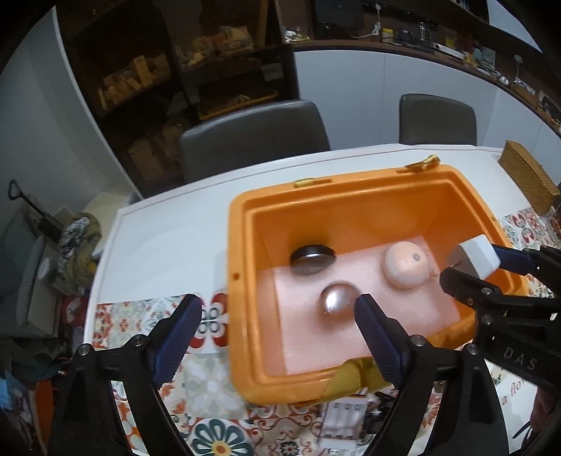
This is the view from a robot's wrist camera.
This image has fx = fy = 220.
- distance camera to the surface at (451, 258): 13cm
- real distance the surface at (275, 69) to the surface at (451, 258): 134cm
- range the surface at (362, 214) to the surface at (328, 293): 10cm
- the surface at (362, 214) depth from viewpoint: 25cm
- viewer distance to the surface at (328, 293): 24cm
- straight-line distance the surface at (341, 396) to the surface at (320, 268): 19cm
